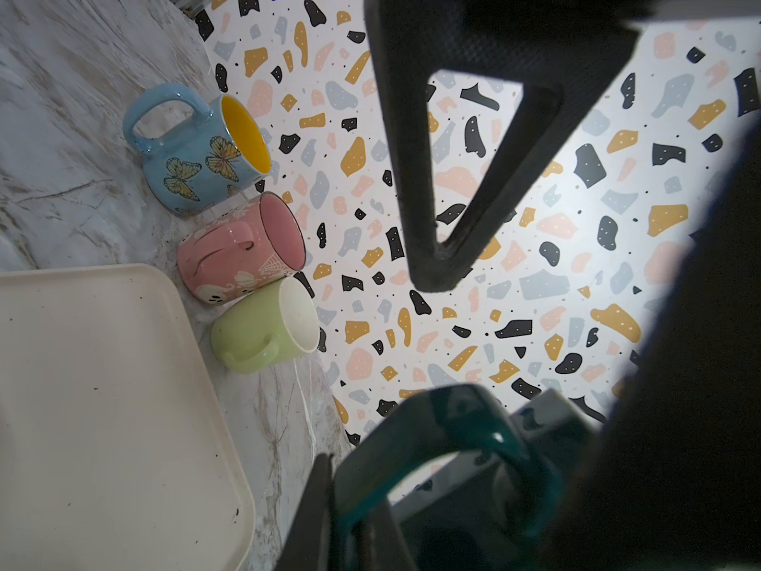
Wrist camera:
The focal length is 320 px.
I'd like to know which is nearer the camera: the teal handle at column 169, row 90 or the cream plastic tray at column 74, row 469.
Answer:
the cream plastic tray
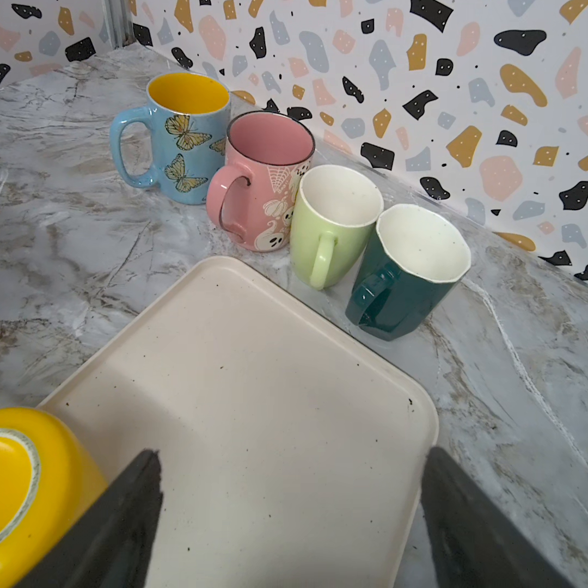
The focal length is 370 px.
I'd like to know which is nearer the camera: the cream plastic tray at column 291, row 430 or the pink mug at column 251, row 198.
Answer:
the cream plastic tray
